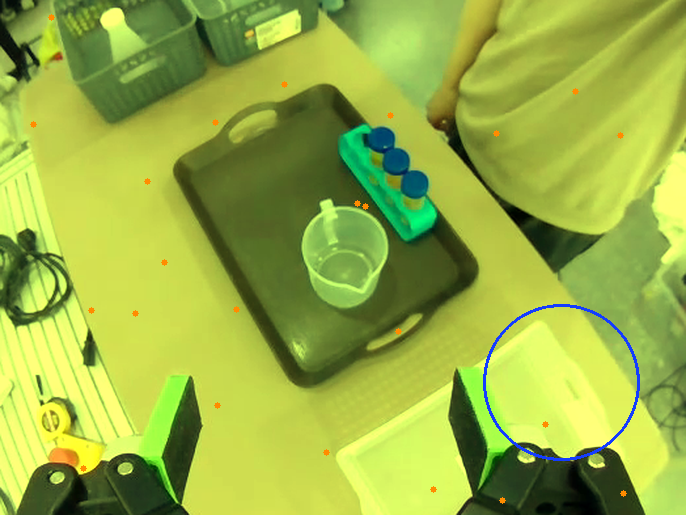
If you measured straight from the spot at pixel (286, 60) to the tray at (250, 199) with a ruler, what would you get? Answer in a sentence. The actual distance between the spot at pixel (286, 60) and the tray at (250, 199) is close to 280 millimetres.
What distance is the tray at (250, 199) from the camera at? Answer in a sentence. The camera sees the tray at (250, 199) at a depth of 672 millimetres.
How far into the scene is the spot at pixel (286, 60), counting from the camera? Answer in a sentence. The camera is separated from the spot at pixel (286, 60) by 775 millimetres.
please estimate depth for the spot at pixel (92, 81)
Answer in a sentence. The depth of the spot at pixel (92, 81) is 623 millimetres.
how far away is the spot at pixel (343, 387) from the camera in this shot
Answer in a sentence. The camera depth at the spot at pixel (343, 387) is 584 millimetres.
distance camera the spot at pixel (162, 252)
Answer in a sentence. The camera sees the spot at pixel (162, 252) at a depth of 649 millimetres.
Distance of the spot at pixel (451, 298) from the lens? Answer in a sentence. The camera sees the spot at pixel (451, 298) at a depth of 596 millimetres.
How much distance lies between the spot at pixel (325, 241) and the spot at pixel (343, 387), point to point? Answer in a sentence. A straight line from the spot at pixel (325, 241) to the spot at pixel (343, 387) would be 184 millimetres long.
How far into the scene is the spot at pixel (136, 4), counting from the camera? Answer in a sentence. The spot at pixel (136, 4) is at a depth of 827 millimetres.
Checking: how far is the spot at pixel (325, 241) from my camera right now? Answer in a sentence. The spot at pixel (325, 241) sits 595 millimetres from the camera.
